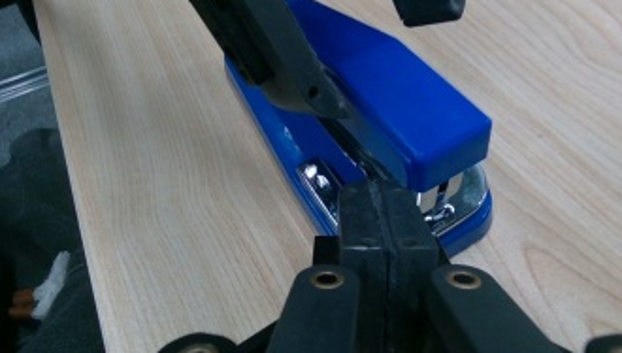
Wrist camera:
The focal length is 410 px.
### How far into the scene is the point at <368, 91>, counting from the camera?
104 millimeters from the camera.

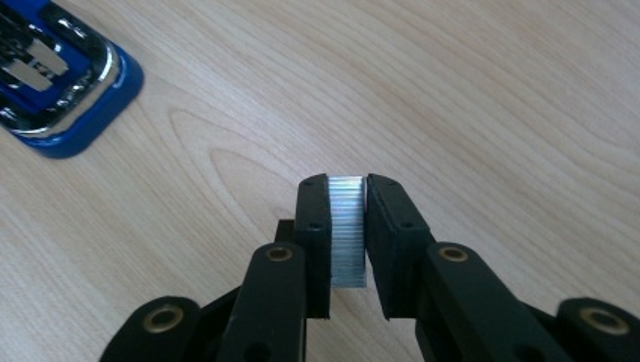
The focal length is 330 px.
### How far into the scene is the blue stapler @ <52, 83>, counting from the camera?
123 millimeters from the camera.

